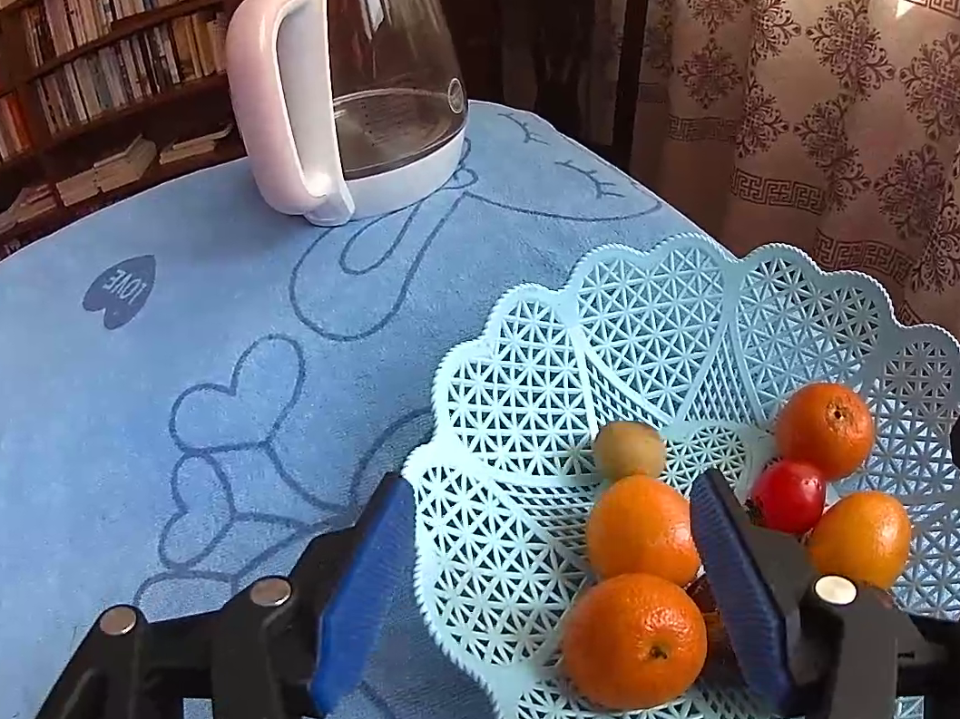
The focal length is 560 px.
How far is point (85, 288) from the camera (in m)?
0.292
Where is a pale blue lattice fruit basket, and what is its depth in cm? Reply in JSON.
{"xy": [650, 319], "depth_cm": 23.4}
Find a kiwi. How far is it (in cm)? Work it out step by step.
Location: (629, 449)
Endpoints: (593, 455), (665, 445)
Size in the image = √((665 − 593)² + (455 − 445)²) = 73 px
Actual size ≈ 2.7 cm
Distance = focal length × actual size ÷ size in the image = 560 × 2.7 ÷ 73 = 20.7 cm
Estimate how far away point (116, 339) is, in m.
0.257
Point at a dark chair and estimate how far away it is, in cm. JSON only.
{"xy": [568, 11], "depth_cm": 104.2}
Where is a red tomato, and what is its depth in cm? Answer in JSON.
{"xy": [788, 494], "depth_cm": 17.5}
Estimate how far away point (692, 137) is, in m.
1.019
